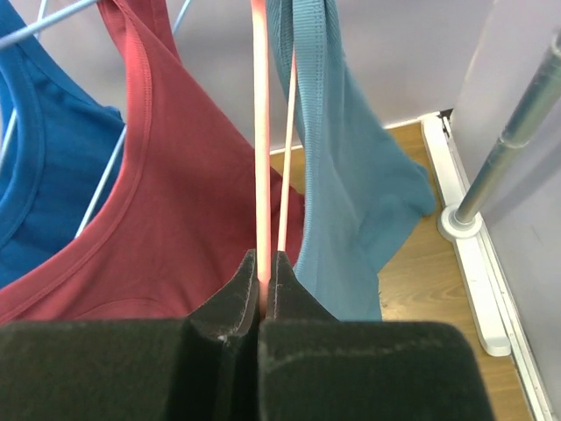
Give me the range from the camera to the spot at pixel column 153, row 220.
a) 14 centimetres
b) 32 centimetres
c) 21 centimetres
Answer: b) 32 centimetres
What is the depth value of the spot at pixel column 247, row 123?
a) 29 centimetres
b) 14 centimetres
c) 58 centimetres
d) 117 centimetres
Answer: c) 58 centimetres
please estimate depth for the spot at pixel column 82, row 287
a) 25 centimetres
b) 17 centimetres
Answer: a) 25 centimetres
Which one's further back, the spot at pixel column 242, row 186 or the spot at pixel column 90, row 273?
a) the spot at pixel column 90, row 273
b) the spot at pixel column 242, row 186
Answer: b) the spot at pixel column 242, row 186
